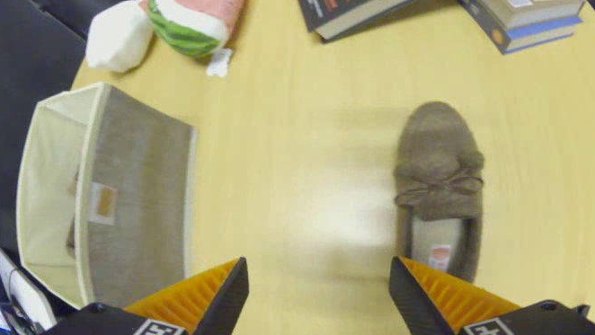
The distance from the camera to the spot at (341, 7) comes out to 31 cm.
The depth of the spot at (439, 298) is 10 cm.
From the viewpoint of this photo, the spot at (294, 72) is 37 cm away.
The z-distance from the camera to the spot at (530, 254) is 23 cm.
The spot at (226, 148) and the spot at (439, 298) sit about 32 cm from each other.
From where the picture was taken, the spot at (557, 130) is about 24 cm away.
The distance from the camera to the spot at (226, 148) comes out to 37 cm.
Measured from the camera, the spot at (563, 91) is 25 cm away.
